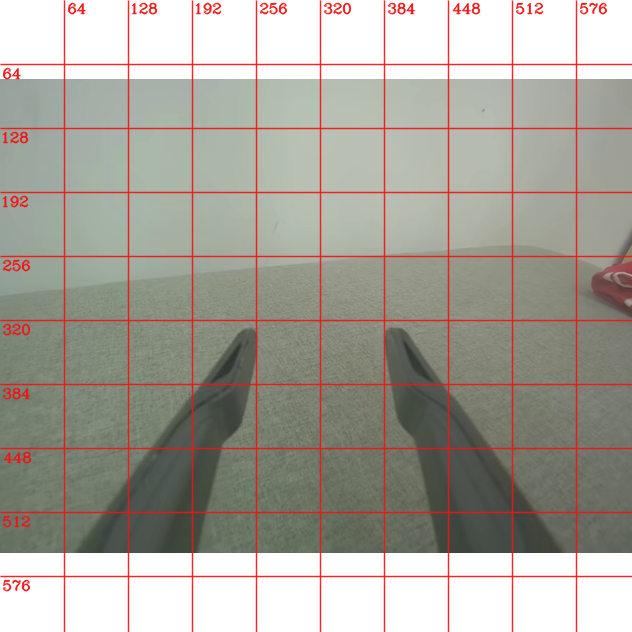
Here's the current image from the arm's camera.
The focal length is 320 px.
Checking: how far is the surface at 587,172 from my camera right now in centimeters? 78.4 cm
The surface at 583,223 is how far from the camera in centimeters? 88.2 cm
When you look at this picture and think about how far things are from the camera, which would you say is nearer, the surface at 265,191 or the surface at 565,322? the surface at 565,322
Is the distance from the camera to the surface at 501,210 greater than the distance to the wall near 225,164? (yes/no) yes
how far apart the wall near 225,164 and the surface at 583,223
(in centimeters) 98.8 cm
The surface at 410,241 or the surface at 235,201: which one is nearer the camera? the surface at 235,201
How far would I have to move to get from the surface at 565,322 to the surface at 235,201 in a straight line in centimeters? 42.7 cm
